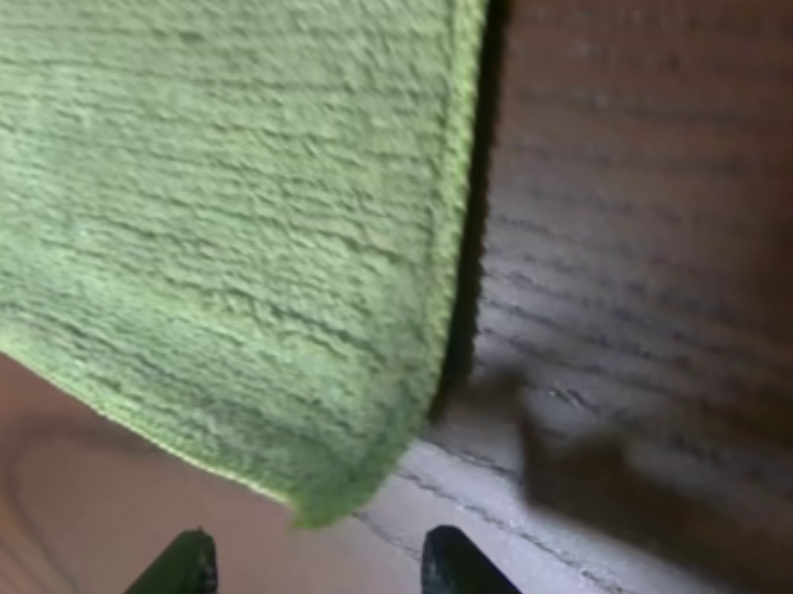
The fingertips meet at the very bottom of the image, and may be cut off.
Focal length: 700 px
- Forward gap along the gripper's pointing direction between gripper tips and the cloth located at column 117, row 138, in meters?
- 0.07m forward.
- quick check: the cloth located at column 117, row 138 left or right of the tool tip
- I'd say left.
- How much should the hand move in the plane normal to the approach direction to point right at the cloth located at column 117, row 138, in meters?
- Move the gripper 0.04m left and 0.05m up.
